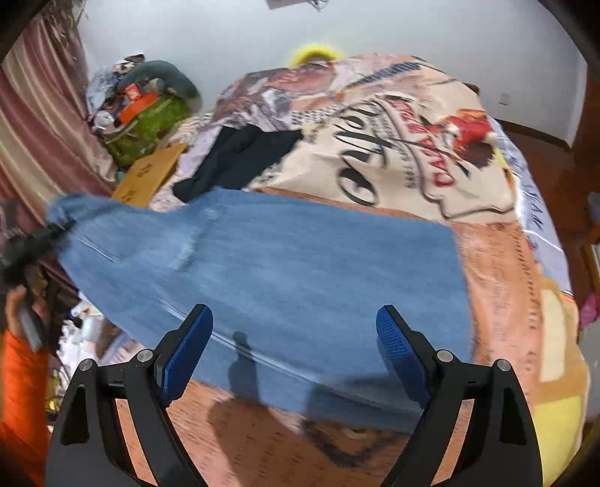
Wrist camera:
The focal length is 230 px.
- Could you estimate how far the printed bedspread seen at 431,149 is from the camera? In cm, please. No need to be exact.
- 28 cm.
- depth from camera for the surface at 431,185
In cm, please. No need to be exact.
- That's 26 cm.
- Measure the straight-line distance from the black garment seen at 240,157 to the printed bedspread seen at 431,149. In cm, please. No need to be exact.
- Close to 40 cm.
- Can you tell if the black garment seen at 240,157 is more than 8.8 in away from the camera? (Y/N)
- Y
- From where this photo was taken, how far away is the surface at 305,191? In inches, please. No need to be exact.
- Roughly 12 in from the viewpoint.
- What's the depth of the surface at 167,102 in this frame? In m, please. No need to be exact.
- 1.19 m.
